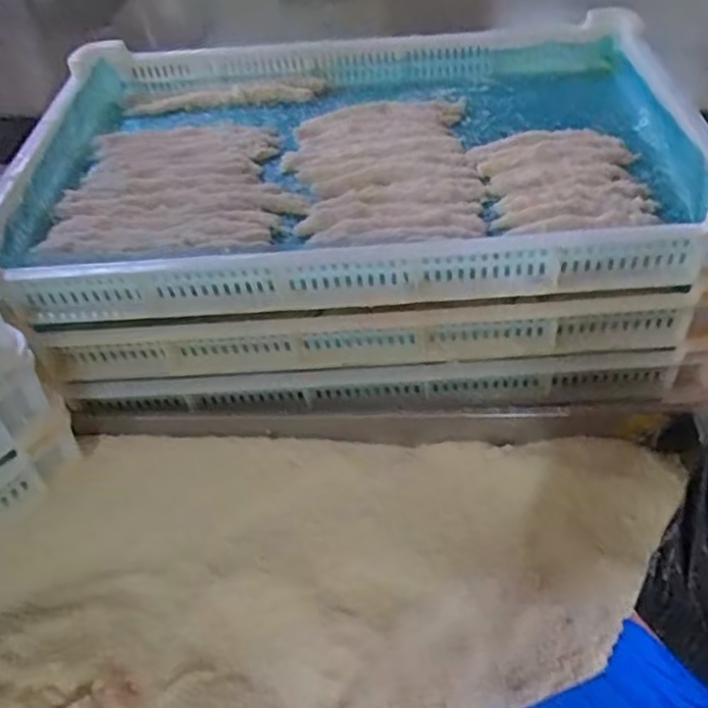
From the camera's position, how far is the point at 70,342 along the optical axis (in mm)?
551

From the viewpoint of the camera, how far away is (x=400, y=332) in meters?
0.550

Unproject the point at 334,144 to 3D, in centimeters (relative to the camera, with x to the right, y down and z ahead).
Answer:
(-1.8, -19.6, 66.5)

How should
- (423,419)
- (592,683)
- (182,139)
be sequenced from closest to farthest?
(592,683)
(423,419)
(182,139)

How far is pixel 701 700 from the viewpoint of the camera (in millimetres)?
327

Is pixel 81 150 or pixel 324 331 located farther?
pixel 81 150

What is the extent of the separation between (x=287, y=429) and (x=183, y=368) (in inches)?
3.85

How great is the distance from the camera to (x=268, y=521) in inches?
22.19

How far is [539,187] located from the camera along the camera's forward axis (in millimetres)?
582

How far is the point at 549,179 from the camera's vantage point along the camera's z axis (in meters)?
0.587

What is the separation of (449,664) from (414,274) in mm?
267

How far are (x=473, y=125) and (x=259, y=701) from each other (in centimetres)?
54.0

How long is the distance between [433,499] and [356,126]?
1.187 feet

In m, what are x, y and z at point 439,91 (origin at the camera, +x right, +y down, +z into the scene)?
(0.094, -0.287, 0.774)

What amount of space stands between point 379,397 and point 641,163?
30.4 centimetres

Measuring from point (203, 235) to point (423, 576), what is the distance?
0.317m

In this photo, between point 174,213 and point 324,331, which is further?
point 174,213

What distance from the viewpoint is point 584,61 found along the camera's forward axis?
30.13 inches

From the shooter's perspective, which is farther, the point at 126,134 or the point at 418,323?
the point at 126,134

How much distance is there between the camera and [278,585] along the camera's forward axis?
53.4 centimetres

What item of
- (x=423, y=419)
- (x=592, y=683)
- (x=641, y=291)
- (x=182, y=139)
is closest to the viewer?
(x=592, y=683)

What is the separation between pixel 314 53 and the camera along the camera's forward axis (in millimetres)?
771

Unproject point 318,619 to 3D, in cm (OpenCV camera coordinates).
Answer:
(-2.6, 19.4, 51.6)
